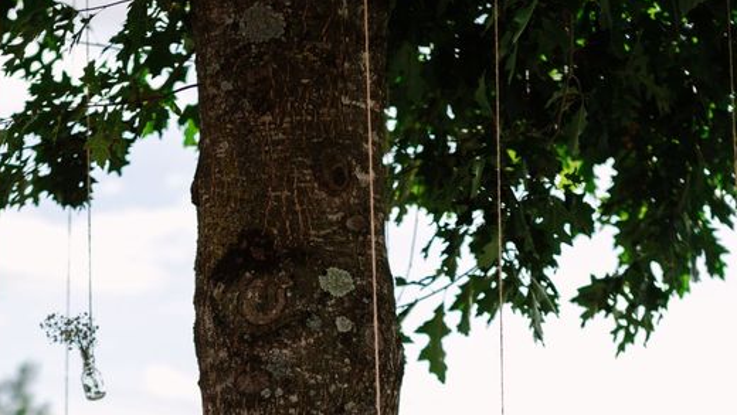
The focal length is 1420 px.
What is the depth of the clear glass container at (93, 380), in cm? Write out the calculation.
Endpoints: (85, 361), (97, 401)
Actual size ≈ 12.9 cm
Size in pixels = √((97 - 85)² + (401 - 361)²) = 42 px
Distance = focal length · actual size / size in pixels = 1420 · 12.9 / 42 = 436.1 cm
